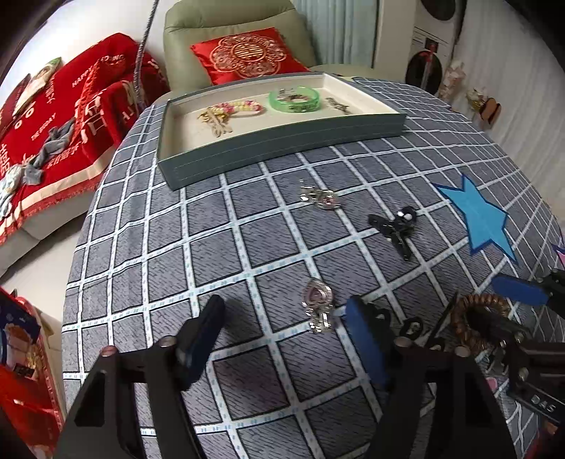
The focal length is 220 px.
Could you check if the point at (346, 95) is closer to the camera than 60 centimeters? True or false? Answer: true
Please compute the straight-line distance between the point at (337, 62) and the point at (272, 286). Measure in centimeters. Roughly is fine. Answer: 129 centimeters
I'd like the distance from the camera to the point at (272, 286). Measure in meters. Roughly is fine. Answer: 0.13 meters
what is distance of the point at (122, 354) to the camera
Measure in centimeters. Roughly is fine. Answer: 6 centimeters
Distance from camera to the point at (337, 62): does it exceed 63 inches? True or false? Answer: false
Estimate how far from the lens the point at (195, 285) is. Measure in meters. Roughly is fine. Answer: 0.13 meters
